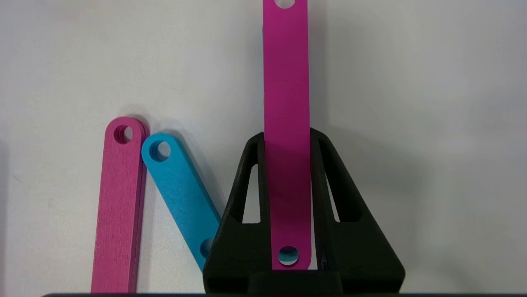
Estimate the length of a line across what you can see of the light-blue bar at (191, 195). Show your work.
Physical span: about 1.9 cm
Opposite edges: (168, 208), (205, 188)
Span in pixels = sqrt((205 - 168)^2 + (208 - 188)^2) = 42 px
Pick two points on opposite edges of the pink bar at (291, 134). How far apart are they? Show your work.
Physical span: about 1.9 cm
Opposite edges: (264, 135), (310, 134)
Span in pixels = sqrt((310 - 264)^2 + (135 - 134)^2) = 46 px
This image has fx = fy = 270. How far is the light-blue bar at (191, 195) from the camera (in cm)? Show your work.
Depth = focal length * physical span / span in pixels = 270 * 1.9 / 42 = 12.2 cm
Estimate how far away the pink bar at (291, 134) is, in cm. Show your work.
Depth = focal length * physical span / span in pixels = 270 * 1.9 / 46 = 11.2 cm
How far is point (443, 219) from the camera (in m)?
0.124
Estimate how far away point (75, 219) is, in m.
0.131
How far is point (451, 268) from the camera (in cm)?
12.3
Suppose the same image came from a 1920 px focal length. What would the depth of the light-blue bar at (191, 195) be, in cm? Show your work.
Depth = focal length * physical span / span in pixels = 1920 * 1.9 / 42 = 86.9 cm
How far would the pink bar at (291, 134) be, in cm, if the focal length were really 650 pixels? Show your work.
Depth = focal length * physical span / span in pixels = 650 * 1.9 / 46 = 26.8 cm
